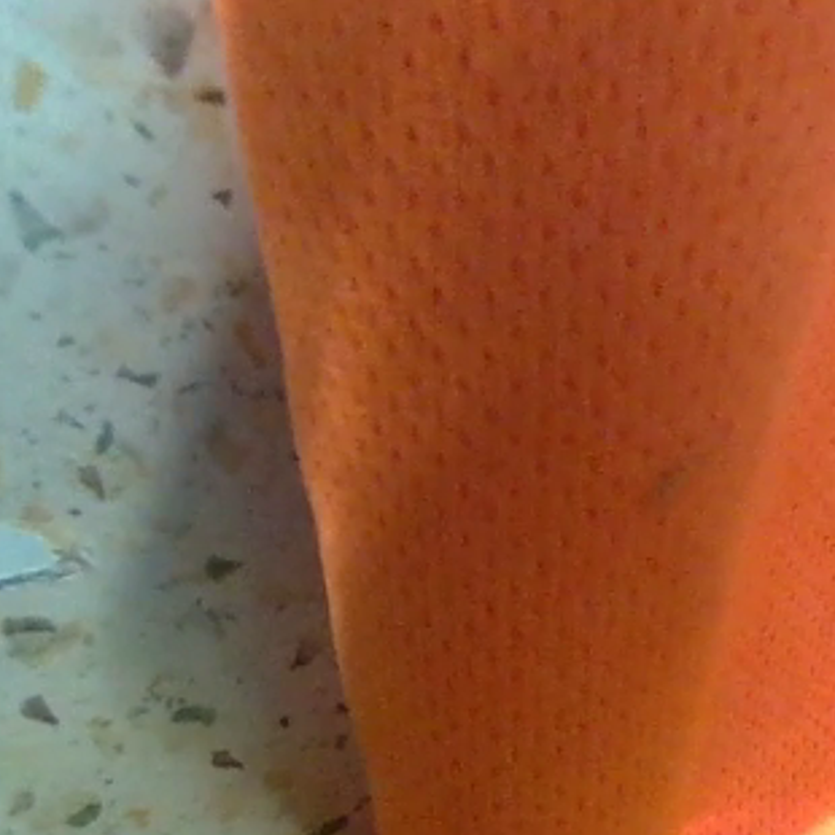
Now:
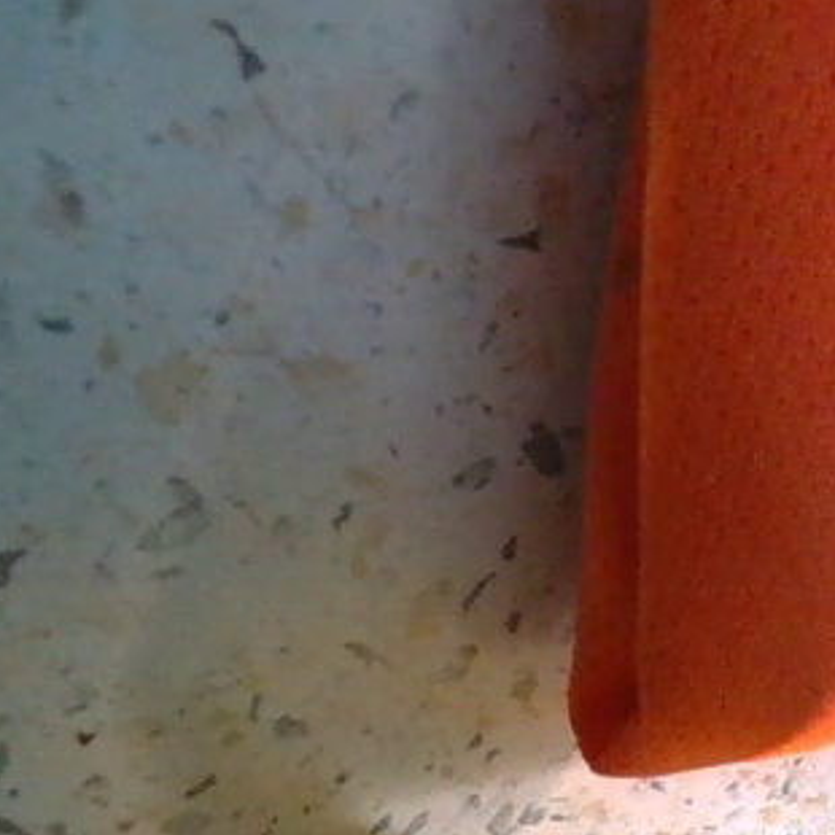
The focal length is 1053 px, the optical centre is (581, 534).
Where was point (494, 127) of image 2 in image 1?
moved
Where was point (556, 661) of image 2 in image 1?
moved
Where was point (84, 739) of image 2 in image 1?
moved
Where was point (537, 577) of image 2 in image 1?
moved
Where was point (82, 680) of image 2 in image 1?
moved
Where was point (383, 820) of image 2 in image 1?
moved
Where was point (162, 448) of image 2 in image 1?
moved
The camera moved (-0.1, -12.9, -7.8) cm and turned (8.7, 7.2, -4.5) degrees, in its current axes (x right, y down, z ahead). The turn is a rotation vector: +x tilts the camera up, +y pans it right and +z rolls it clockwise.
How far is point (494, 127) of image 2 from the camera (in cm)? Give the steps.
In image 1: it moved, so can't triangulate
Estimated depth ≈ 6.6 cm
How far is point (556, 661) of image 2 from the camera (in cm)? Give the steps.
In image 1: it moved, so can't triangulate
Estimated depth ≈ 9.0 cm
